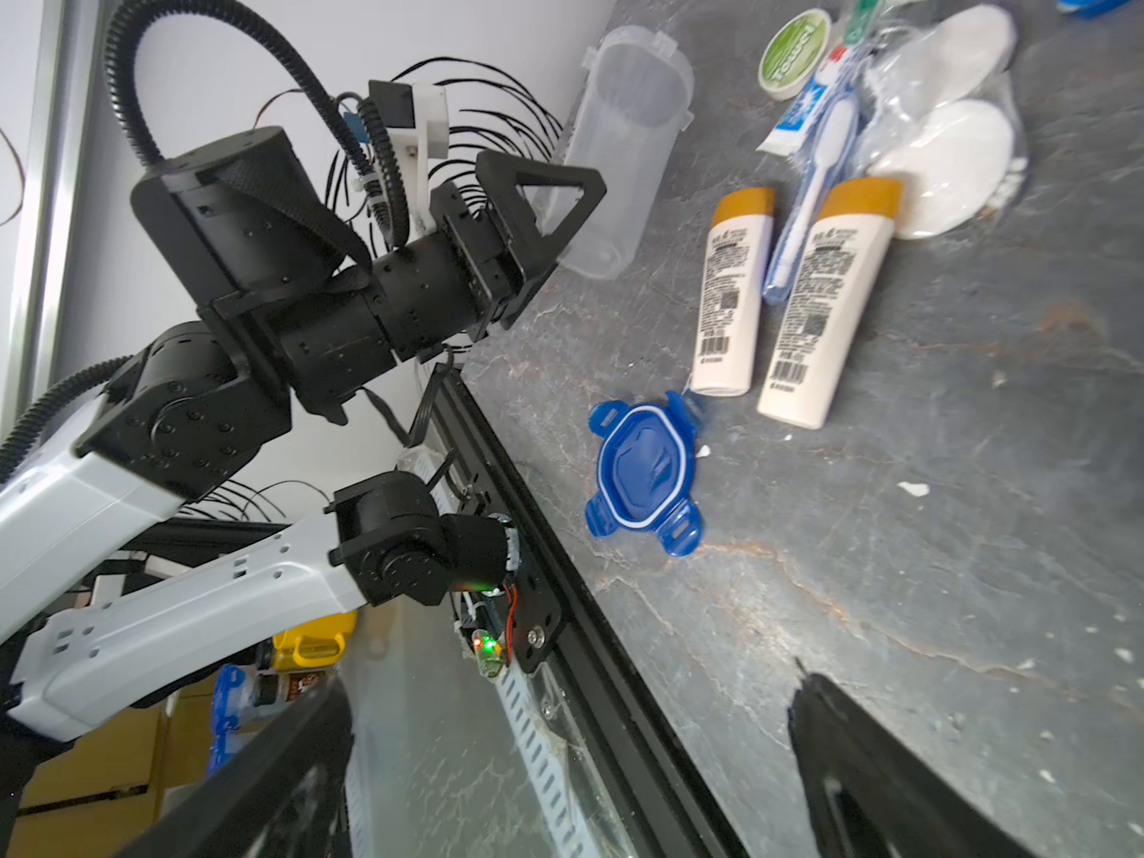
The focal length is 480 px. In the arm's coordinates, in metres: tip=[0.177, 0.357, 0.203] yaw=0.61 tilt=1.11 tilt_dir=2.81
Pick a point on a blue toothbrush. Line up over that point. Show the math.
Blue toothbrush: at (803, 201)
Going straight down, the gripper lands at: (909, 654)
Offset right in the image ≈ 0.000 m
Offset up in the image ≈ 0.218 m
Image right, in the arm's axes = (cos(yaw), sin(yaw)) = (cos(0.61), sin(0.61)) = (0.820, 0.573)
Image up, in the arm's axes = (-sin(yaw), cos(yaw)) = (-0.573, 0.820)
Move = offset right × image right + offset up × image up = 0.000 × (0.820, 0.573) + 0.218 × (-0.573, 0.820) = (-0.125, 0.179) m
Goal = tip + move = (0.177, 0.357) + (-0.125, 0.179) = (0.052, 0.536) m
Length of the move = √((-0.125)² + 0.179²) = 0.218 m
Already lined up (within 0.02 m)? 0.218 ≥ 0.02, so no
